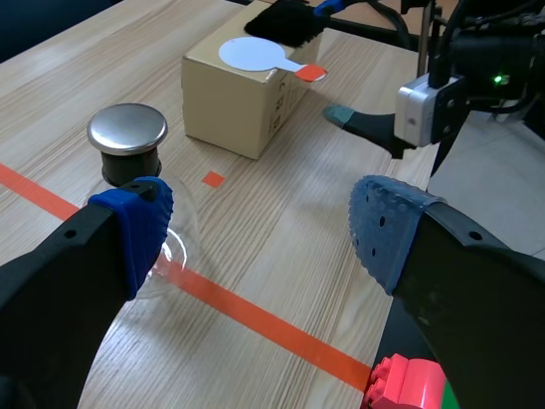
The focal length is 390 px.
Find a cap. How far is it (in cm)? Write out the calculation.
Position in the image: (127, 128)
Edges: (99, 150), (167, 132)
Apparent size = √((167 − 99)² + (150 − 132)²) = 70 px
Real size ≈ 4.2 cm
Distance from the camera = focal length × real size ÷ apparent size = 390 × 4.2 ÷ 70 = 23.4 cm
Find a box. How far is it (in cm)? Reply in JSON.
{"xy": [237, 105], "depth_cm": 40.6}
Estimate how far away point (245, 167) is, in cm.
43.9
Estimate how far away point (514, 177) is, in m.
1.559
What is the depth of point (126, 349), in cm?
29.7
